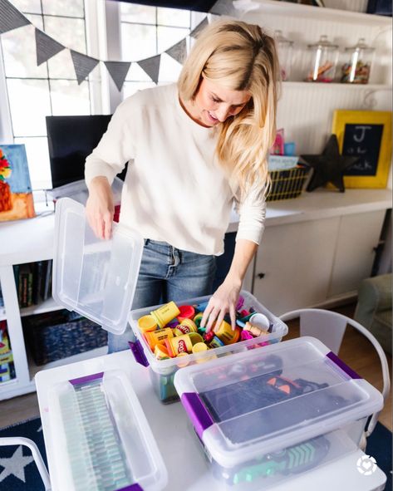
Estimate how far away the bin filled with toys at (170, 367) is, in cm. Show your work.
Edges: (154, 389), (279, 318)
Actual size ≈ 31.0 cm
Size in pixels = √((279 − 154)² + (389 − 318)²) = 144 px
Focal length ≈ 390 px
Depth = focal length × actual size / size in pixels = 390 × 31.0 / 144 = 84.0 cm
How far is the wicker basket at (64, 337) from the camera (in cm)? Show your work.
Edges: (27, 352), (103, 329)
Actual size ≈ 35.1 cm
Size in pixels = √((103 − 27)² + (352 − 329)²) = 79 px
Depth = focal length × actual size / size in pixels = 390 × 35.1 / 79 = 173.3 cm
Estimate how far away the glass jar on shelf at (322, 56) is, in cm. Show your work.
Edges: (324, 35), (322, 82)
Actual size ≈ 26.3 cm
Size in pixels = √((324 − 322)² + (82 − 35)²) = 47 px
Depth = focal length × actual size / size in pixels = 390 × 26.3 / 47 = 218.2 cm
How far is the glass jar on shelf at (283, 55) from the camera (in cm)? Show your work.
Edges: (278, 30), (287, 79)
Actual size ≈ 26.7 cm
Size in pixels = √((287 − 278)² + (79 − 30)²) = 50 px
Depth = focal length × actual size / size in pixels = 390 × 26.7 / 50 = 208.3 cm
